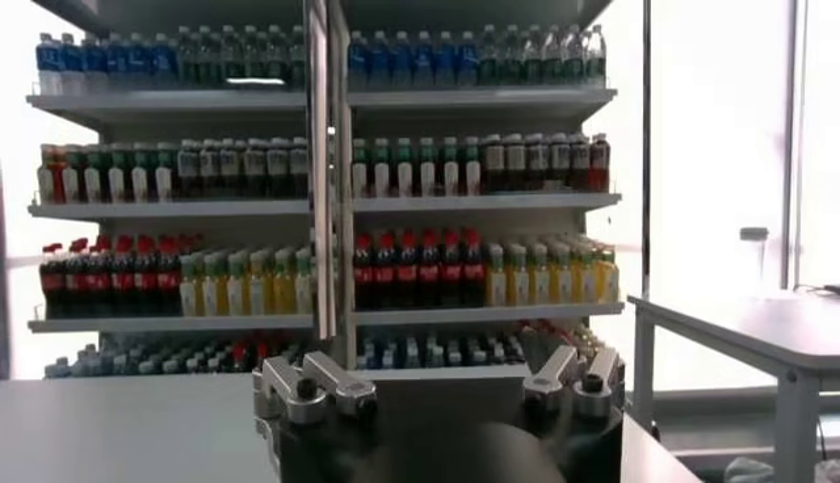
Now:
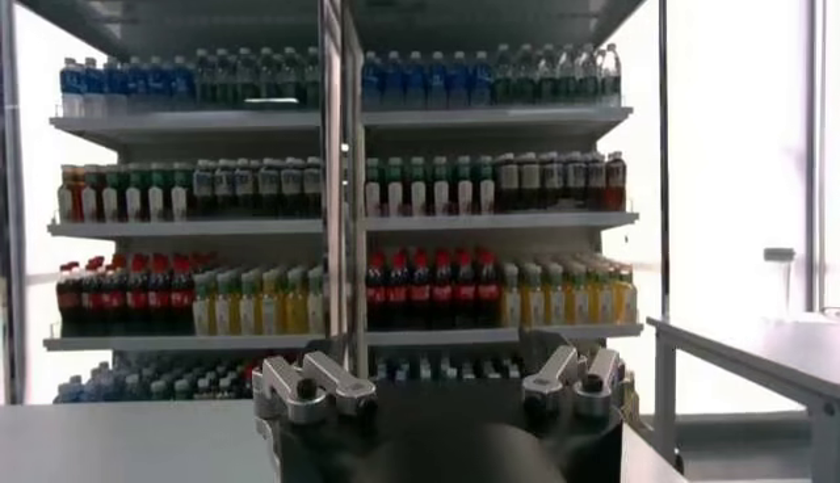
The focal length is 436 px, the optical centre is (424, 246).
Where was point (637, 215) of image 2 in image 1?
[619, 196]
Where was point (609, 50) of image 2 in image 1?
[595, 31]
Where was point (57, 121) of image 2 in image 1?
[34, 99]
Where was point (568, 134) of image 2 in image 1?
[554, 116]
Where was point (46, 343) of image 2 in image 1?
[31, 325]
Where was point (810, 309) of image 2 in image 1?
[784, 286]
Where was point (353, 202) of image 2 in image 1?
[340, 183]
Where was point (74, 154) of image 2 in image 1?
[53, 133]
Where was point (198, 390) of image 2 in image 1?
[187, 370]
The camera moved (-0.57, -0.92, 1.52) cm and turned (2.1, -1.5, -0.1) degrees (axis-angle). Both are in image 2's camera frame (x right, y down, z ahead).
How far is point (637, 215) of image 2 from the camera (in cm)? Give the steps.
Same point in image 1: (619, 196)
Lens distortion: small
Without the rotation = (619, 196) rotated by (-2.1, 1.5, 0.1) degrees = (632, 212)
Parallax in x = 632 - 637 = -5 px, too small to triangulate
Depth ≈ 137.8 cm
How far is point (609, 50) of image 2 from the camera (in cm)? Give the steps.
Same point in image 1: (595, 31)
Lens distortion: small
Without the rotation = (595, 31) rotated by (-2.1, 1.5, 0.1) degrees = (606, 49)
Parallax in x = 606 - 609 = -3 px, too small to triangulate
Depth ≈ 143.5 cm
